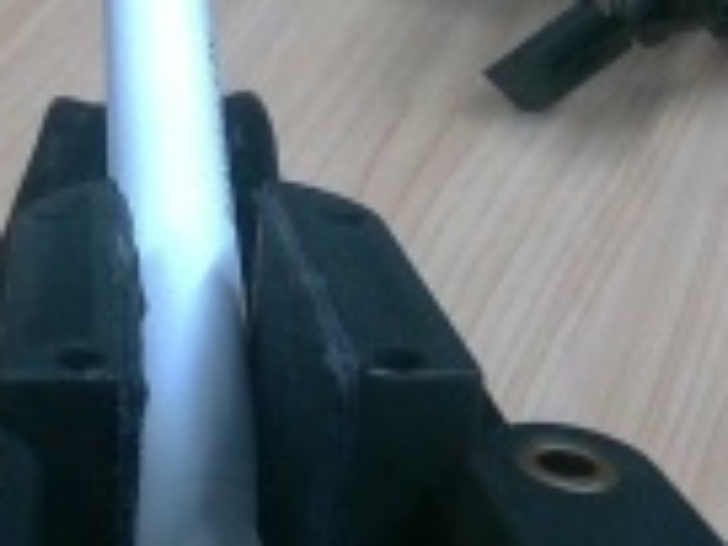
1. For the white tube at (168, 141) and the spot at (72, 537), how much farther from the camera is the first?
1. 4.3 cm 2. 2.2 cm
1
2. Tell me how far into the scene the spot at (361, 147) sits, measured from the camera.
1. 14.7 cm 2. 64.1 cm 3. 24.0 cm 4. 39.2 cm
4
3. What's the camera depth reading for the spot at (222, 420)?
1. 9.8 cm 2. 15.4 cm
1
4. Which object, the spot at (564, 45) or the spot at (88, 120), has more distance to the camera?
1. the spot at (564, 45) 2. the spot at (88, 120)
1
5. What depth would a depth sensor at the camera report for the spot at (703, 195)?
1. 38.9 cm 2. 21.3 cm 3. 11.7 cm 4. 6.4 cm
1
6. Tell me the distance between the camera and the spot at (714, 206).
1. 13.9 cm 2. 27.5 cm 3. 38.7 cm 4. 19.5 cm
3
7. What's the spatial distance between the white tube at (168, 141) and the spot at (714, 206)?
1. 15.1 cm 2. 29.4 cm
2
